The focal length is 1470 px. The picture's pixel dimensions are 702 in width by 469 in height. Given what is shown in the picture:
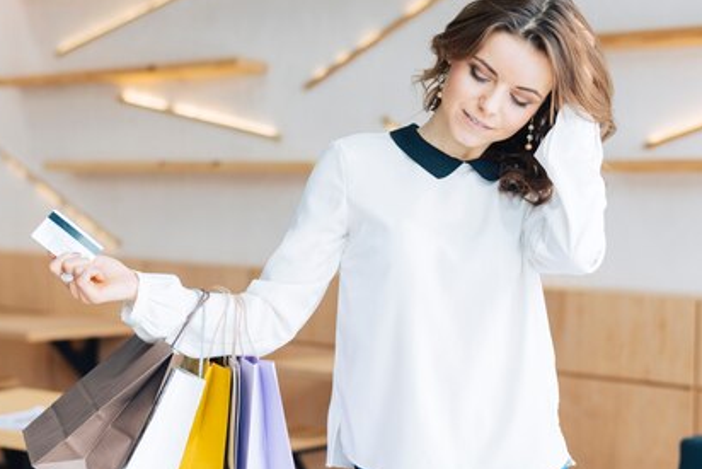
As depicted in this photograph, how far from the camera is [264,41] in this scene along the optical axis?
5520mm

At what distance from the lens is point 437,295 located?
66.2 inches

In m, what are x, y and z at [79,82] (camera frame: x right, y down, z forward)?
(-1.14, -0.64, 6.19)

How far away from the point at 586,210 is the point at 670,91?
2794mm

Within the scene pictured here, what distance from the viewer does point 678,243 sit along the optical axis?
4.37 metres

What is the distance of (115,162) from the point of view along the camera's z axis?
19.7 feet

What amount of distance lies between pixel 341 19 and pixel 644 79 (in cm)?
125

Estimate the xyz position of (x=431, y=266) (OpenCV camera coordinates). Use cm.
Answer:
(9, 4, 169)

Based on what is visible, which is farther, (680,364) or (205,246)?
(205,246)

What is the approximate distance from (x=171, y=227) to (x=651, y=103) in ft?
7.35

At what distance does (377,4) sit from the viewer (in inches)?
202

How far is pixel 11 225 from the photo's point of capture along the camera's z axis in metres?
6.64

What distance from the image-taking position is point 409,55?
501cm

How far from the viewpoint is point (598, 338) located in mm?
4487

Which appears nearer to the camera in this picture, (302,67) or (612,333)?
(612,333)

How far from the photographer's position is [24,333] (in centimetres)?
548

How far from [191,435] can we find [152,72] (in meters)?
4.16

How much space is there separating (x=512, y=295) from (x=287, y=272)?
0.87 ft

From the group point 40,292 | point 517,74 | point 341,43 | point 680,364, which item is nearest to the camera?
point 517,74

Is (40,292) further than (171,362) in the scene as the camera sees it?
Yes

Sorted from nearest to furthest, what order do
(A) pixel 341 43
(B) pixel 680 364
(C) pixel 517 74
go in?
1. (C) pixel 517 74
2. (B) pixel 680 364
3. (A) pixel 341 43

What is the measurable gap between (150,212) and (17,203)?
0.89m

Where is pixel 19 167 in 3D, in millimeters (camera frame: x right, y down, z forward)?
(-1482, -297, 6578)
